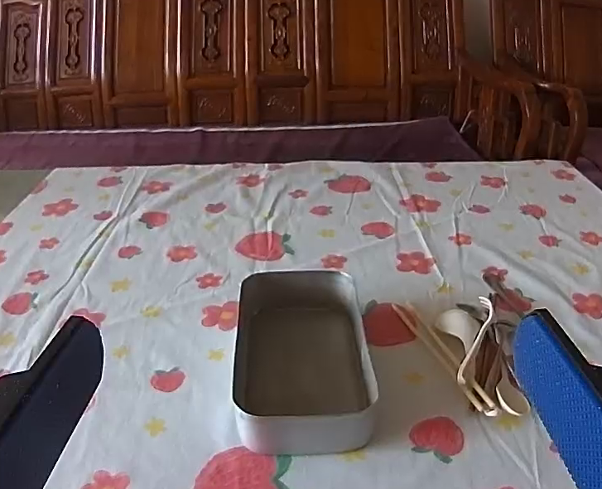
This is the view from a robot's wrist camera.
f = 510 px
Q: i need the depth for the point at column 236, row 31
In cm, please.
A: 148.4cm
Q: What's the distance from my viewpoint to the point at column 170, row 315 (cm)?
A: 58.0cm
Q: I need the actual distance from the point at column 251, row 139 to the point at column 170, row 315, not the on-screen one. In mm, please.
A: 934mm
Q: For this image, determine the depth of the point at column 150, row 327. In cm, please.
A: 56.0cm
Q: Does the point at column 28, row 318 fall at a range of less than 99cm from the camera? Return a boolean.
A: True
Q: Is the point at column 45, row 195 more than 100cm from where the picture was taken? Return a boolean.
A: False
